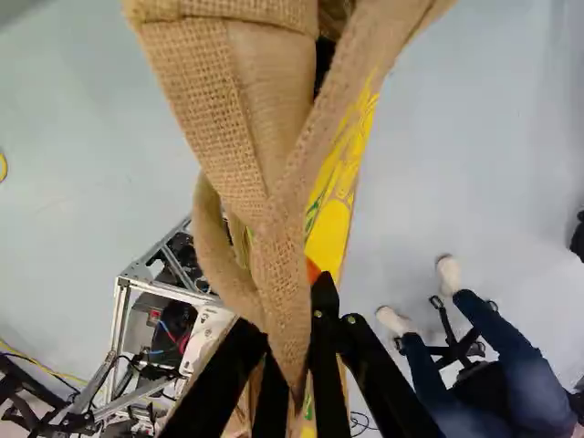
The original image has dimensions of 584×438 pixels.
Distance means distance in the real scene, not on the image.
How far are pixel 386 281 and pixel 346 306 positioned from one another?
0.27 meters

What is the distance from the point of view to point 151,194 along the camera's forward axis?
36.77 inches

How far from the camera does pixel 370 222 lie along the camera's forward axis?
1068mm

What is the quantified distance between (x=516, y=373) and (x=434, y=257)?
568 mm

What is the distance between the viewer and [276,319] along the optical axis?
0.12 m

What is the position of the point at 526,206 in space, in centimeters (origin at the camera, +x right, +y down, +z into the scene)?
(119.1, -10.5, 111.9)

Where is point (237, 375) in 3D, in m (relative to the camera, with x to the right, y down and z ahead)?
(-0.032, 0.074, 0.107)

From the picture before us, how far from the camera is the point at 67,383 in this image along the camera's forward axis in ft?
4.46

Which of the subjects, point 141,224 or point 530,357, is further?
point 141,224

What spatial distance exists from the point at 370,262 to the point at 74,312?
1.63 meters

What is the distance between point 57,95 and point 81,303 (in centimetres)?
99.6

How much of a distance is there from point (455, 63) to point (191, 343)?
1.30 meters

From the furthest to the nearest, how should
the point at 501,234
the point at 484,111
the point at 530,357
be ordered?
the point at 501,234 → the point at 484,111 → the point at 530,357

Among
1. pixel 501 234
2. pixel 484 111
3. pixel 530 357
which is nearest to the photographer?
pixel 530 357

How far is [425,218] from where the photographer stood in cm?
108.9

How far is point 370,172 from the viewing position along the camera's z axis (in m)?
0.97

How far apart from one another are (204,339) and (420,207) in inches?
41.20

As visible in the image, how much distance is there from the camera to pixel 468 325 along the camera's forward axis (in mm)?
1424

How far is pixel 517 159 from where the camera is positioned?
39.83 inches

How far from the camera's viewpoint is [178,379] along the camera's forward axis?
1.864ft

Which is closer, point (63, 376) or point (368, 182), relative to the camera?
point (368, 182)

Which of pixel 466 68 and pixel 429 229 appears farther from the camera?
pixel 429 229

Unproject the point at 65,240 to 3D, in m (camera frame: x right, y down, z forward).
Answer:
(-1.095, 0.064, 0.981)
